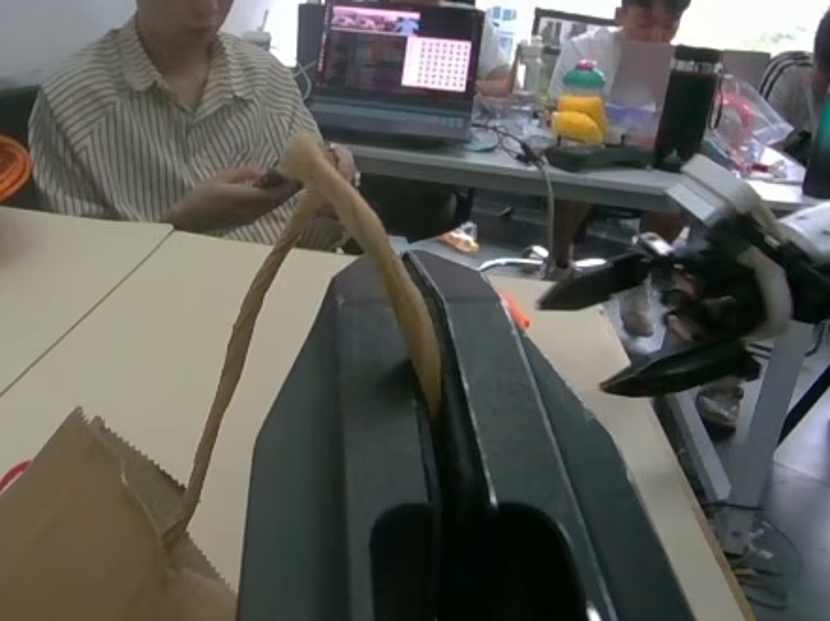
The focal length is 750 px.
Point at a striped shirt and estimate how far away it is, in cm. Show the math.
Location: (117, 147)
Edge pixels: (35, 177), (272, 58)
Apparent size = √((272 - 35)² + (177 - 58)²) = 265 px
Actual size ≈ 35.9 cm
Depth = focal length × actual size / apparent size = 750 × 35.9 / 265 = 101.6 cm
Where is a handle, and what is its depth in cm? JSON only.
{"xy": [305, 162], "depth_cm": 8.7}
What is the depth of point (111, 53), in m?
0.937
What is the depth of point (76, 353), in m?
0.532
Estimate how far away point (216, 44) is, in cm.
99.8
